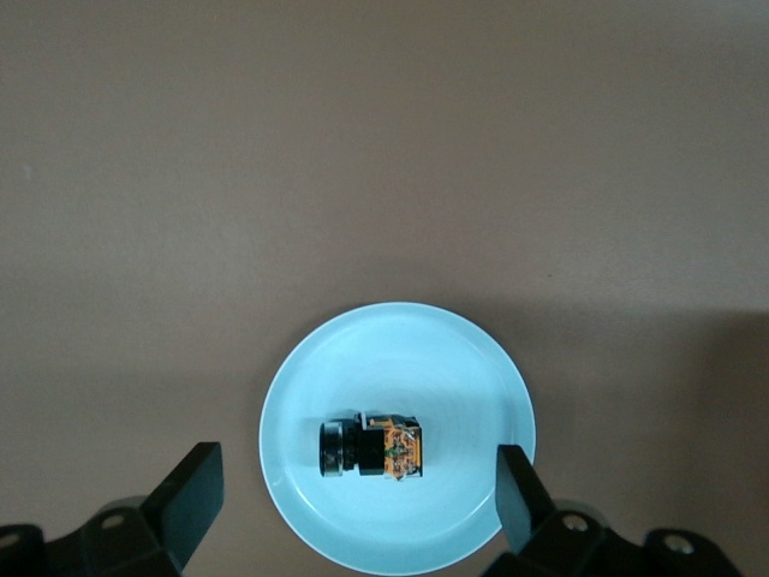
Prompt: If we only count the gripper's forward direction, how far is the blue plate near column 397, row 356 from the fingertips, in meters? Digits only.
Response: 0.160

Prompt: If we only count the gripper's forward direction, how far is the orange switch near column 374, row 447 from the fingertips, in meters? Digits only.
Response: 0.131

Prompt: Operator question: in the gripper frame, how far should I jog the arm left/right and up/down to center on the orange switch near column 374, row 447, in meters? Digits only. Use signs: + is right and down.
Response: 0.001, 0.049

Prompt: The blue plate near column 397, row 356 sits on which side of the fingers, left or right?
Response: right

